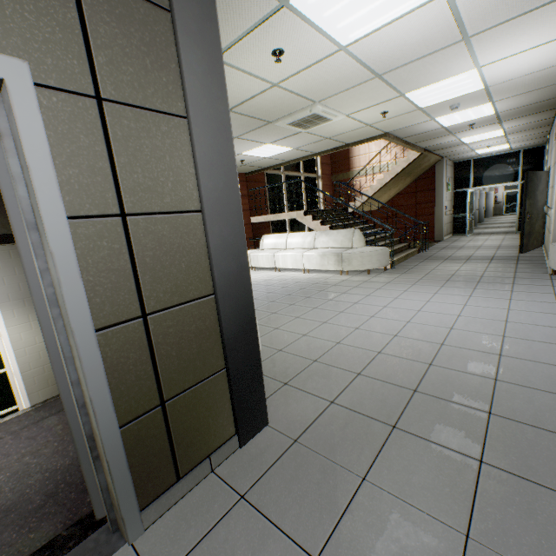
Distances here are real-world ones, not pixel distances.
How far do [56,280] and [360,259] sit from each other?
6280 mm

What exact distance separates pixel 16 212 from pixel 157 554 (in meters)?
1.72

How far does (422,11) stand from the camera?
262 centimetres

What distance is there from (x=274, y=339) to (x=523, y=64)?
5161 mm

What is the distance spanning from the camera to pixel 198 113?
1544mm

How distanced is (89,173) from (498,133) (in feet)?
34.1

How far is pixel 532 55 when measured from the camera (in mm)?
3660

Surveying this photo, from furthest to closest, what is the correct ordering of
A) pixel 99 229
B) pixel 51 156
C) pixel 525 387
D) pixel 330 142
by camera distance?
pixel 330 142 > pixel 525 387 > pixel 99 229 > pixel 51 156

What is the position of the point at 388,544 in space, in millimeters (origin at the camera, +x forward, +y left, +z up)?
(1283, -511, -1229)

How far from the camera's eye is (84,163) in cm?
119

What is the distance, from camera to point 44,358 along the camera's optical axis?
600 centimetres

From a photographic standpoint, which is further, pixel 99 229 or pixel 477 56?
pixel 477 56

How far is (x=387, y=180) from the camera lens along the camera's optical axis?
9969 millimetres

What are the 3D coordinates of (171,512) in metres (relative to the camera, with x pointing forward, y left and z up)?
(1.53, 0.59, -1.30)

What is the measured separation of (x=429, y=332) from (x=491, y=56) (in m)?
3.63

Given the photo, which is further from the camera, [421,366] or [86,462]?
[421,366]

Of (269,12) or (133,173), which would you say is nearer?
(133,173)

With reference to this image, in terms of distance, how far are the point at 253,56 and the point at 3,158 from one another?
2.82 meters

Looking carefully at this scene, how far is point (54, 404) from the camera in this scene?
2.70 m

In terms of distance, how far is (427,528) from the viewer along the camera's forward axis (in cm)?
133

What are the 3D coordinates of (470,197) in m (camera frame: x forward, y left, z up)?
(11.84, -8.20, 3.42)

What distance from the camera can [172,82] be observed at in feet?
4.77

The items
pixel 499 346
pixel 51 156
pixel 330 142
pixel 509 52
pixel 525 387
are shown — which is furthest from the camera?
pixel 330 142
